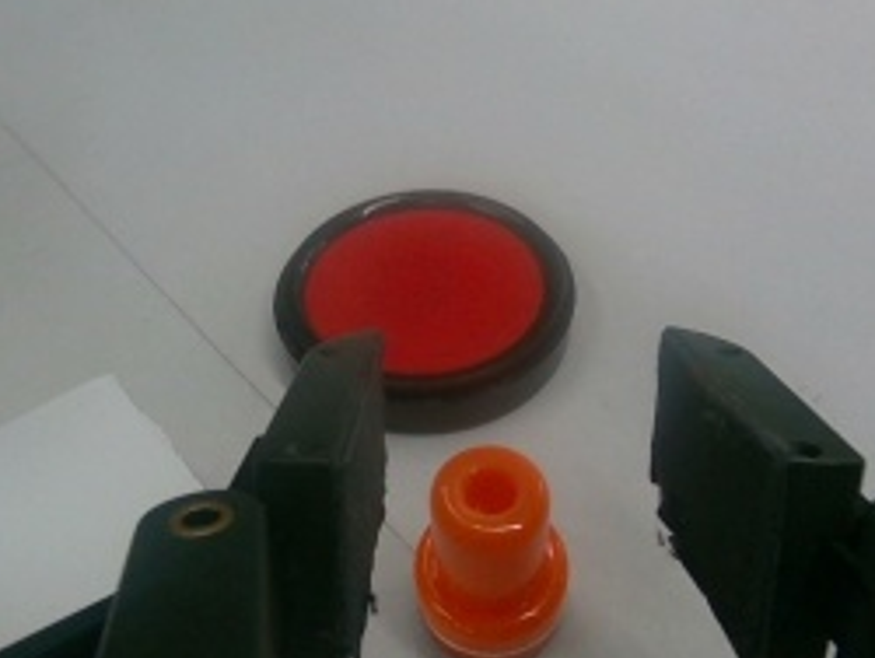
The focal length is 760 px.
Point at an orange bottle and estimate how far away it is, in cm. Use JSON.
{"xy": [495, 558], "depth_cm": 11.2}
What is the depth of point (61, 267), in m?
0.204
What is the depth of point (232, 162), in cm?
23.2
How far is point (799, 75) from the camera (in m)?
0.252
